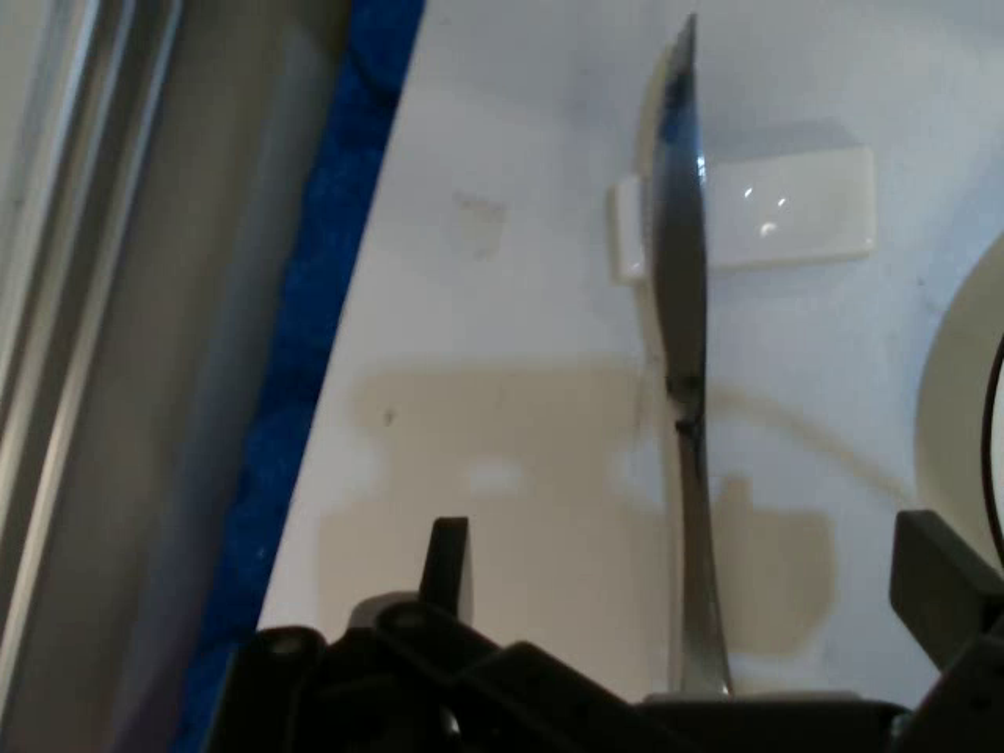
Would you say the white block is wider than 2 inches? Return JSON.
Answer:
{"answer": false}
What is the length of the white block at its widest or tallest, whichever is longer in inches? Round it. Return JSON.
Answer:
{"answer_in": 2}
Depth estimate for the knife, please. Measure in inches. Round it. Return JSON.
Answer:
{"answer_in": 11}
